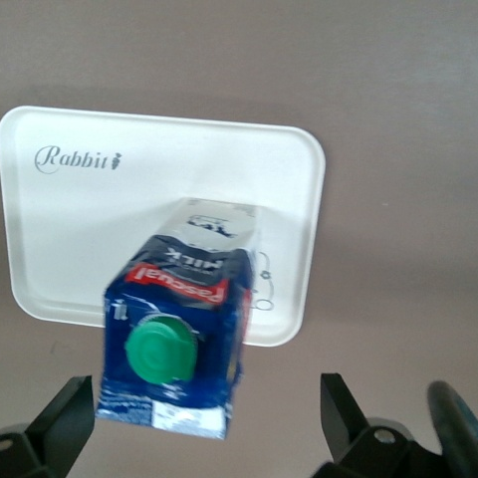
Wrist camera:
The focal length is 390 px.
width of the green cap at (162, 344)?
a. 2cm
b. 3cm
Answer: b
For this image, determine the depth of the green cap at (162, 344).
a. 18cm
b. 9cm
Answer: a
